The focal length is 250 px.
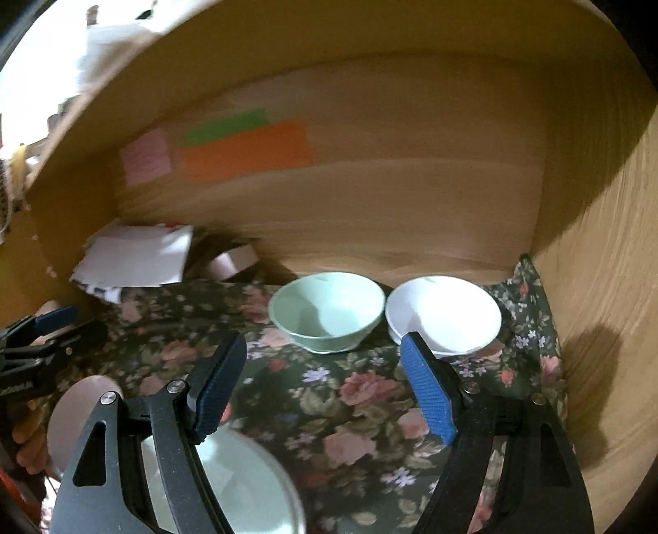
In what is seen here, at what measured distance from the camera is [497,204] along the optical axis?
26.8cm

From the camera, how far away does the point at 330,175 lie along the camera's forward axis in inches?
12.21

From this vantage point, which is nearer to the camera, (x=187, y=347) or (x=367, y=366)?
(x=367, y=366)

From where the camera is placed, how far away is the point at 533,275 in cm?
25.6

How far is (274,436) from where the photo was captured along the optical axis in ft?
0.702

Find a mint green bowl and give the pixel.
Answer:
(329, 312)

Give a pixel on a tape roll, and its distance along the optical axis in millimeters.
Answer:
(235, 259), 351 millimeters

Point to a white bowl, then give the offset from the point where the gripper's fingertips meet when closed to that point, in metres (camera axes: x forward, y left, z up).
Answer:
(444, 314), offset (0.188, -0.168, -0.023)

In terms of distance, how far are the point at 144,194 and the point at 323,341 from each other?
43.7 centimetres

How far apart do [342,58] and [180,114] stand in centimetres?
25.3

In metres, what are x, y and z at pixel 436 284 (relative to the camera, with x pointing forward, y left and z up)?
(0.330, -0.160, -0.017)

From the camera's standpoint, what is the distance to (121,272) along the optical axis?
28.2 cm

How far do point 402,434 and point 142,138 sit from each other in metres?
0.578

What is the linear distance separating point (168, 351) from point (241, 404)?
166mm

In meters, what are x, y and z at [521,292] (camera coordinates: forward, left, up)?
(0.288, -0.294, -0.030)

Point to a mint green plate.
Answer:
(230, 485)

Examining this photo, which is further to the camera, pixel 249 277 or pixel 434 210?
pixel 249 277

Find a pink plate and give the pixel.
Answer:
(82, 411)

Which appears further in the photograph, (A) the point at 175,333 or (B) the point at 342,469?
(A) the point at 175,333

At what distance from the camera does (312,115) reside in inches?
10.55

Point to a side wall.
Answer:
[609,288]

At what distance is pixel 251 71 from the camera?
241 millimetres

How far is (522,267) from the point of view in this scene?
28.8 cm
